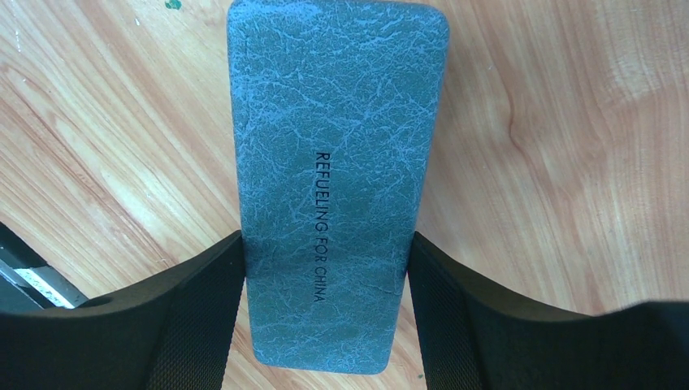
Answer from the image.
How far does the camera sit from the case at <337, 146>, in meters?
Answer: 0.113
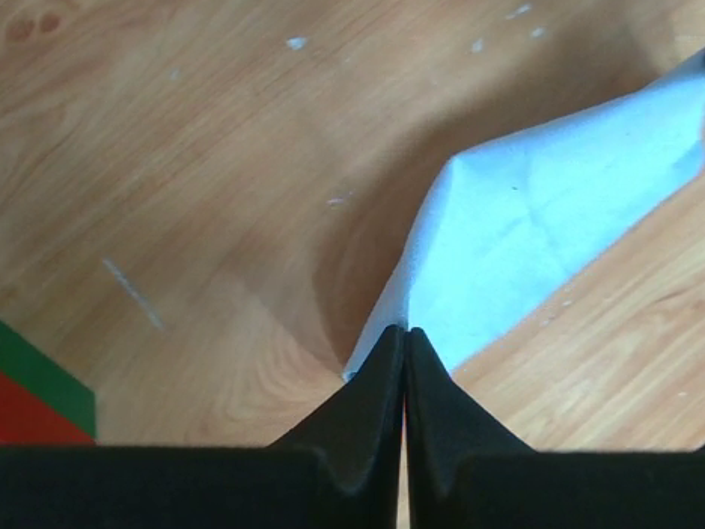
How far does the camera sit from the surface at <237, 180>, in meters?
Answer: 0.158
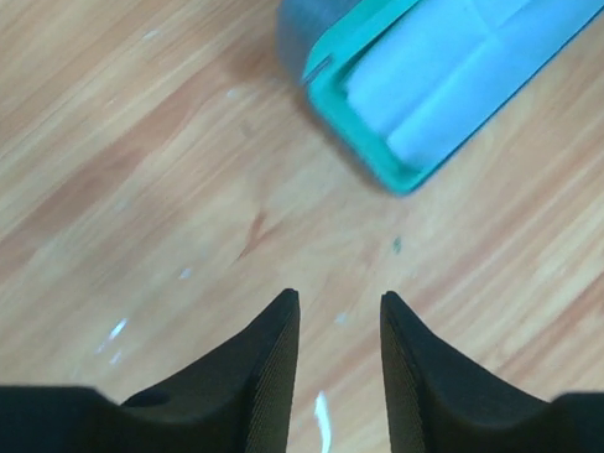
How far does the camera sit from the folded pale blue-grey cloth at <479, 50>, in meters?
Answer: 0.243
